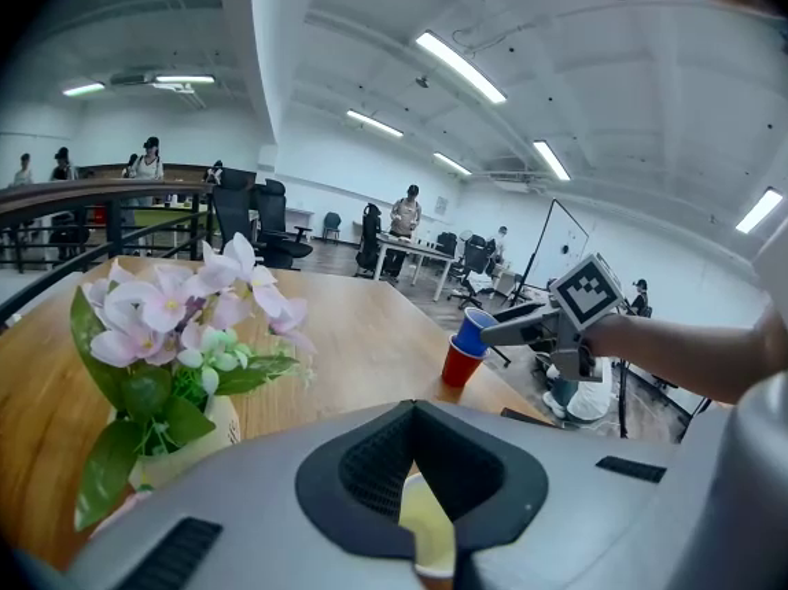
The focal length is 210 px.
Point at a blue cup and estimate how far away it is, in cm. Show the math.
Pixel: (468, 340)
Edge pixels: (465, 352), (483, 312)
Size in the image = sqrt((483 - 465)^2 + (352 - 312)^2) = 44 px
Actual size: about 7.4 cm
Depth = focal length * actual size / size in the image = 210 * 7.4 / 44 = 35.3 cm
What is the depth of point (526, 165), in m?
3.90
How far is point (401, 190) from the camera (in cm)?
536.2
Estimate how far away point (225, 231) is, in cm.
119.3
